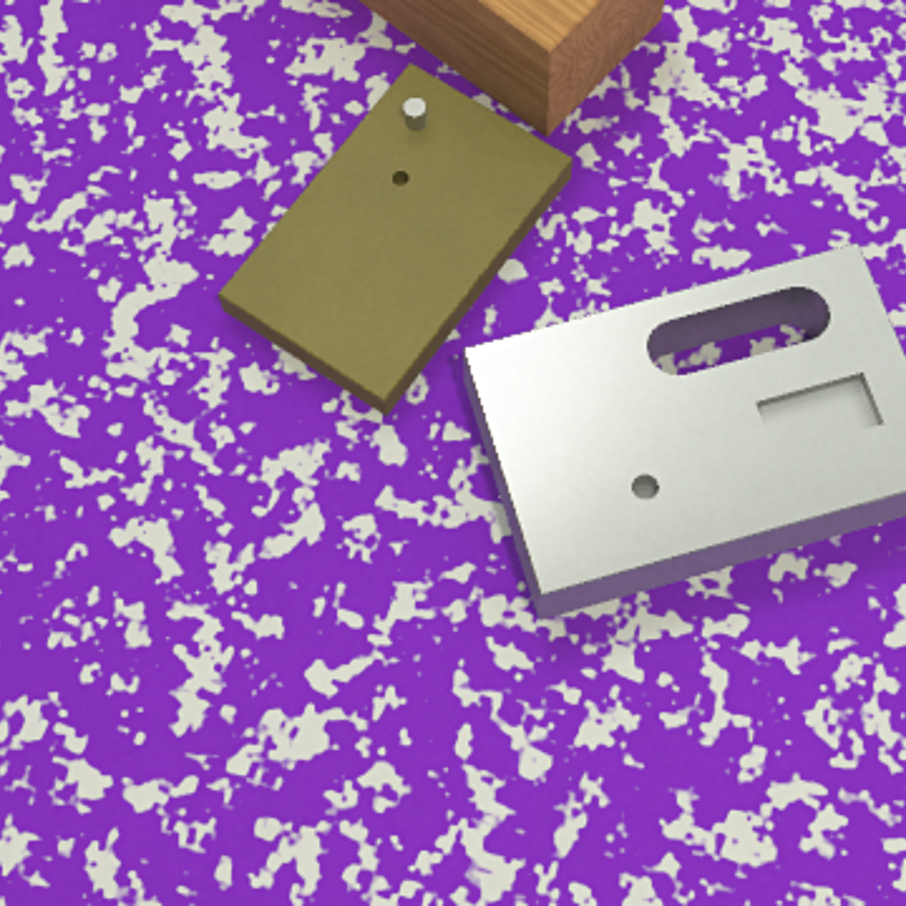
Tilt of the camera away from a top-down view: 21 degrees
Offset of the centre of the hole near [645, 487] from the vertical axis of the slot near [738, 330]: 5.7 centimetres
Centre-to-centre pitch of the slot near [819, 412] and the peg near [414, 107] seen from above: 15.9 centimetres
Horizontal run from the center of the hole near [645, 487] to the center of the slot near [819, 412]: 5.5 centimetres
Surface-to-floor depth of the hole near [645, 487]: 0.7 centimetres
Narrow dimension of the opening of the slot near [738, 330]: 1.8 centimetres
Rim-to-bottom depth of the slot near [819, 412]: 0.5 centimetres
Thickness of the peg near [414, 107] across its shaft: 0.7 centimetres
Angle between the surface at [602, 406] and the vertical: 90 degrees
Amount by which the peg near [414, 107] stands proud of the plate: 0.8 centimetres
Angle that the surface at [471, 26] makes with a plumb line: 0 degrees
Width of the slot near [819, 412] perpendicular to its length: 1.7 centimetres
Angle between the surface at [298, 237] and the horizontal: 0 degrees
